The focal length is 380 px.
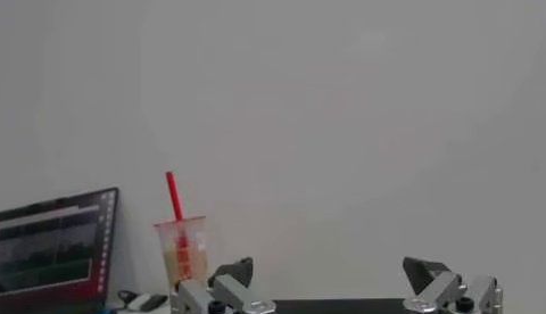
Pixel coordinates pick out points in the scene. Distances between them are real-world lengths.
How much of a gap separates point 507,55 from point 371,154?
0.293 meters

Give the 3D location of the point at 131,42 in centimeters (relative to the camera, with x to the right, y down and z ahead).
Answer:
(-32.3, -26.1, 90.9)

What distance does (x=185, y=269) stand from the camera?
0.648 metres

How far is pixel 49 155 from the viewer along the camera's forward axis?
38.12 inches

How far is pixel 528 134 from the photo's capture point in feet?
2.003

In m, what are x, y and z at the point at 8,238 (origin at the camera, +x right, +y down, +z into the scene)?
(-0.626, 0.195, 0.934)

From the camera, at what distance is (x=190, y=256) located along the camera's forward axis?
0.653 meters

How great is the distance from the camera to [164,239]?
26.08 inches

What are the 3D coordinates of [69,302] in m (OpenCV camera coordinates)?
(-0.414, 0.298, 0.786)

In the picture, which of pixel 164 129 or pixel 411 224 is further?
pixel 164 129

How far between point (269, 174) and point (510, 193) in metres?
0.447

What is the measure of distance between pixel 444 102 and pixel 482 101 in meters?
0.065

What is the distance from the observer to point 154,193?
2.822 feet

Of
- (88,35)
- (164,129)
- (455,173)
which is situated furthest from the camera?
(88,35)

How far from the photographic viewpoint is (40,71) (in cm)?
99.4

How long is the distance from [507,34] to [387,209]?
0.375 m

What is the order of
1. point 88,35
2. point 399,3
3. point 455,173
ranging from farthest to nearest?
point 88,35 > point 399,3 > point 455,173

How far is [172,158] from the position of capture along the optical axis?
0.850 metres

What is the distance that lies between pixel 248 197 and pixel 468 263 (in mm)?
436

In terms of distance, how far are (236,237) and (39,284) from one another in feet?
1.454

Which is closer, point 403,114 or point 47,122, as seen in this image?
point 403,114

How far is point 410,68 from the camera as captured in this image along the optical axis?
68.9cm
